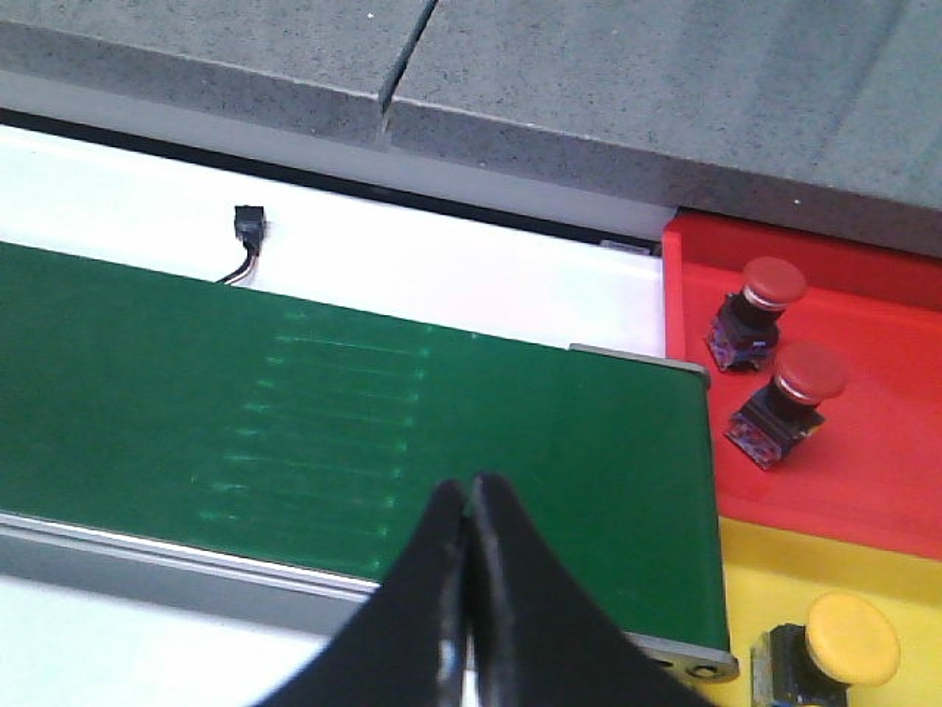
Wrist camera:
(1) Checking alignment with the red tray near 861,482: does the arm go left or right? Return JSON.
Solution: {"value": "right"}
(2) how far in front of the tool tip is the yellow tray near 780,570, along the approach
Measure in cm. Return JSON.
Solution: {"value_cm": 22.6}
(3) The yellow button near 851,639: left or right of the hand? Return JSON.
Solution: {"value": "right"}
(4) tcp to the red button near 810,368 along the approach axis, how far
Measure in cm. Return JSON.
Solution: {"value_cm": 26.4}
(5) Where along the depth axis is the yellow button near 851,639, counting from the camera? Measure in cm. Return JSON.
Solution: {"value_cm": 29.8}
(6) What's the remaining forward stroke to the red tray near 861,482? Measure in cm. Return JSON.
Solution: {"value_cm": 28.3}
